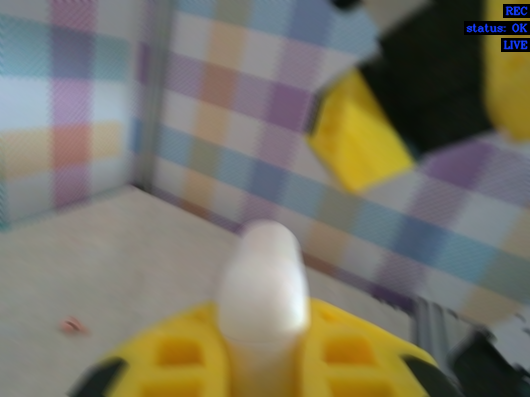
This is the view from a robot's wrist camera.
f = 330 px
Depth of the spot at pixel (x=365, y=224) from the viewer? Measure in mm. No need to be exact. 703 mm.
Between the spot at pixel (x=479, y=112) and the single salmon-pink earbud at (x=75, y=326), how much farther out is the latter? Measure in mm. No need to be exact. 265 mm.
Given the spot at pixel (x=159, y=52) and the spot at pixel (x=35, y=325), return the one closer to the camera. The spot at pixel (x=35, y=325).
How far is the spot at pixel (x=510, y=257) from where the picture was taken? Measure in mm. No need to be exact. 613 mm.
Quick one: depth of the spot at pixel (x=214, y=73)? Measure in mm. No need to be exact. 745 mm.
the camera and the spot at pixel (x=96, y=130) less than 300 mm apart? No.
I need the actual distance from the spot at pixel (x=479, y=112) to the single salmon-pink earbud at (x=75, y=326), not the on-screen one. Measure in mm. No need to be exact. 478 mm.
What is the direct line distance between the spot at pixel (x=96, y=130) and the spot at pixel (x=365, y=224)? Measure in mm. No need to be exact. 619 mm.
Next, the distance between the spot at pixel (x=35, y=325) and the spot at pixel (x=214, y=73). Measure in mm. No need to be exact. 590 mm.
